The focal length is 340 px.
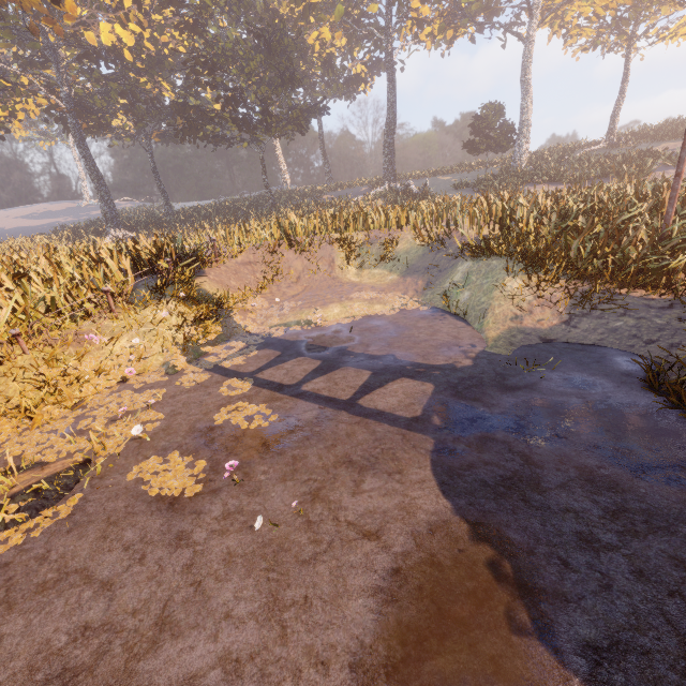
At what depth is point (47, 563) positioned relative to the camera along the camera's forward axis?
3.52 m

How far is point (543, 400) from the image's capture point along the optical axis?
524 cm

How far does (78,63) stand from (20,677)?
49709 mm

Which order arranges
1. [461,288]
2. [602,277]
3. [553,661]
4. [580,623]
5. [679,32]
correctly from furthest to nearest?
[679,32]
[461,288]
[602,277]
[580,623]
[553,661]

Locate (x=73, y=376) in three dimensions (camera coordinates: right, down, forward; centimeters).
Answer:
(-555, 70, 707)

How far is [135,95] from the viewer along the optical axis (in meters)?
33.9

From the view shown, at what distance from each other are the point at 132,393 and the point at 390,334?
5722mm

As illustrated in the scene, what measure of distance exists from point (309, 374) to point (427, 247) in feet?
25.7

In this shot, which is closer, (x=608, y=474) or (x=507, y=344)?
(x=608, y=474)

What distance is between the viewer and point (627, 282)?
755 centimetres

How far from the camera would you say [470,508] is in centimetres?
361

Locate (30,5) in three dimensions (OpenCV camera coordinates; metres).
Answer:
(-17.31, -18.67, 19.00)

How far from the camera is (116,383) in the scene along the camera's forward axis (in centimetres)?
743

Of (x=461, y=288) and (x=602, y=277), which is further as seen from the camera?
(x=461, y=288)

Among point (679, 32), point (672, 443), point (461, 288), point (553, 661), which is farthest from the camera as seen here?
point (679, 32)

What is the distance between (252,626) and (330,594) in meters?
0.67

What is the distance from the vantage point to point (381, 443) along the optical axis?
15.5 feet

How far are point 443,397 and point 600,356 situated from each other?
3.26 m

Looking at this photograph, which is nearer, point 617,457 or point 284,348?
point 617,457

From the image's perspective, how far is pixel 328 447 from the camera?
475cm

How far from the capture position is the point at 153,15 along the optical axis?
3434 cm

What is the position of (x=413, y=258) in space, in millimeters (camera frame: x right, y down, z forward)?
(2565, -3074, 12531)

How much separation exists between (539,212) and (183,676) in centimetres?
1277
